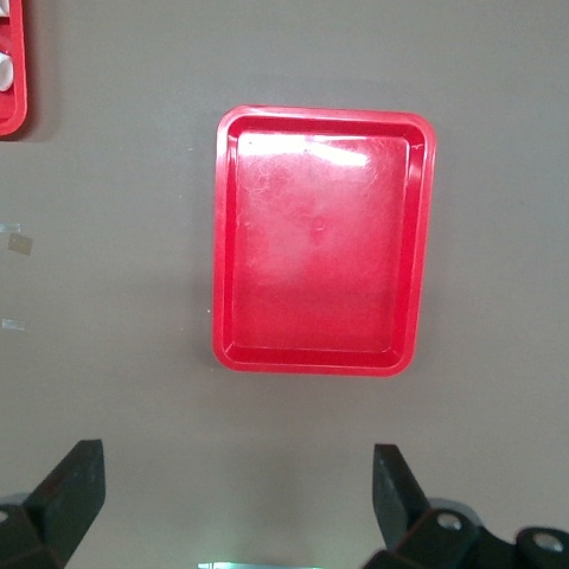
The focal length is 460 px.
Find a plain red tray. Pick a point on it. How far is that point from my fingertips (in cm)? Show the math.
Where the fingertips would meet: at (242, 453), depth ~ 16.4 cm
Plain red tray: at (324, 190), depth ~ 58.5 cm
Forward = object depth - fingertip depth = 58.5 - 16.4 = 42.1 cm
Right of the fingertips ~ 7.6 cm
Down from the fingertips ~ -18.2 cm
Total distance = sqrt(forward**2 + right**2 + down**2) = sqrt(42.1**2 + 7.6**2 + (-18.2)**2) = 46.5 cm
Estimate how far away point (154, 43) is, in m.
0.55
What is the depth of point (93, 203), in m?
0.59
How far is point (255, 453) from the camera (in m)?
0.66
